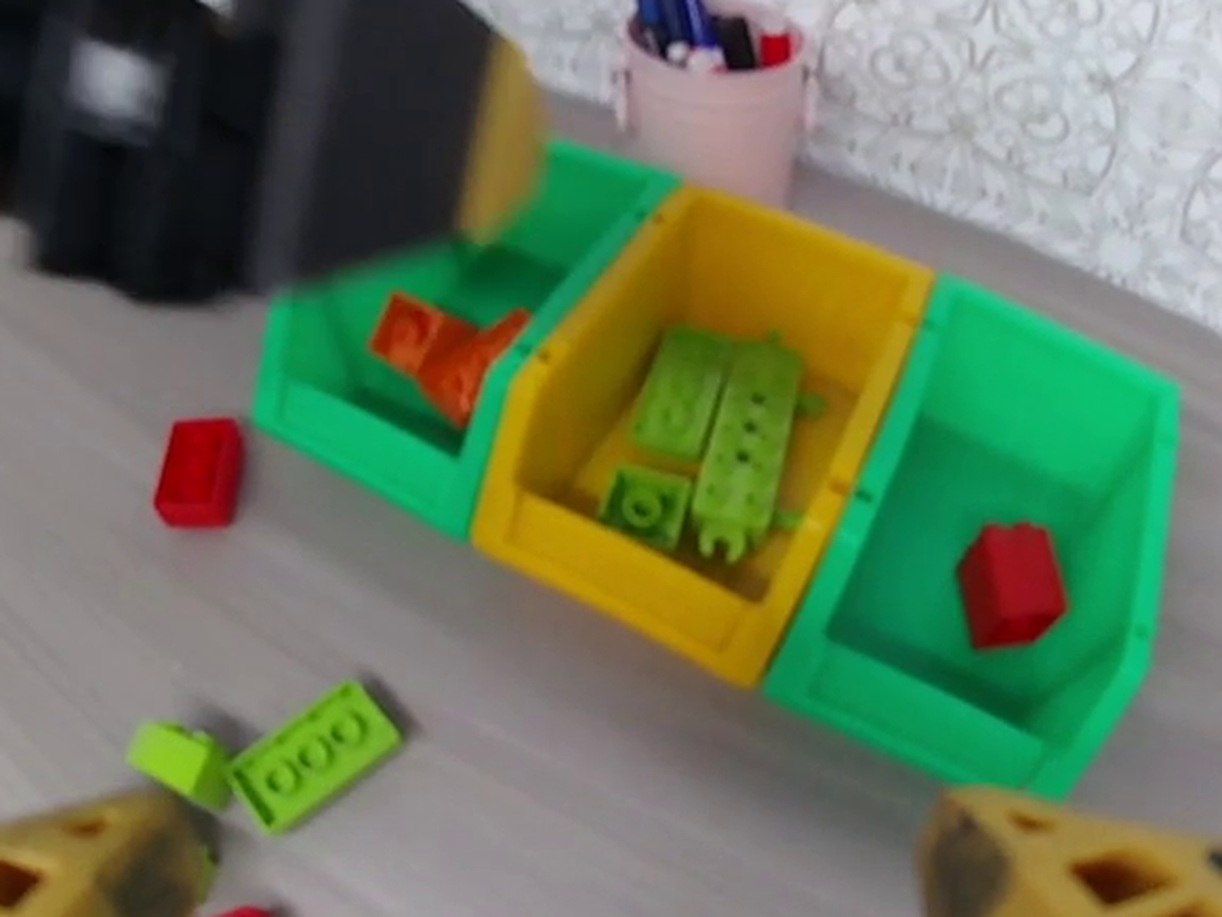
Question: Seen from the camera, which direction should I sweep my arm to get from the red lego near <1008, 568> over to the pink pen cup near <728, 129>: left or right?
Answer: left

Question: If the red lego near <1008, 568> were moved slightly leftward in the frame, would it get farther from the orange lego near <413, 329> in the image?
Answer: no

Question: Would recording the width of the red lego near <1008, 568> in place of the width of the yellow bin near <735, 268> underestimate or overestimate the true width of the yellow bin near <735, 268>?
Answer: underestimate

Question: A vertical partition drawn in the image halfway between the pink pen cup near <728, 129> and the orange lego near <413, 329> splits the picture in two. Which part holds the orange lego near <413, 329>: left or right?
Answer: left

